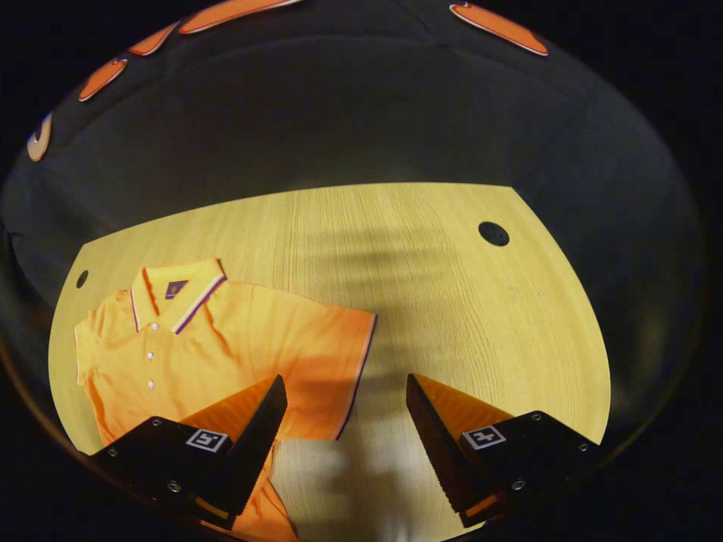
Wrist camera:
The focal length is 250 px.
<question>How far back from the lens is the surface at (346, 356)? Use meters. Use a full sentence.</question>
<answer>The surface at (346, 356) sits 0.225 m from the camera.</answer>
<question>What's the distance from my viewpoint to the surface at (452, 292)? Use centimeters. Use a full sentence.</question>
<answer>The z-distance from the camera to the surface at (452, 292) is 27.1 cm.</answer>
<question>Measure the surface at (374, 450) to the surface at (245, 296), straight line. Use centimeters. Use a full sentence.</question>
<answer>The segment joining the surface at (374, 450) and the surface at (245, 296) has a length of 23.1 cm.</answer>
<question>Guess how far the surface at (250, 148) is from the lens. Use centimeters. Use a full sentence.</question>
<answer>The distance from the camera to the surface at (250, 148) is 27.4 cm.</answer>
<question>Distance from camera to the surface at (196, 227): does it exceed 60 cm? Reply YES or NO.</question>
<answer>NO</answer>
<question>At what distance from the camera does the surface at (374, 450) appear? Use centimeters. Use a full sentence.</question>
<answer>The range from the camera to the surface at (374, 450) is 16.5 cm.</answer>
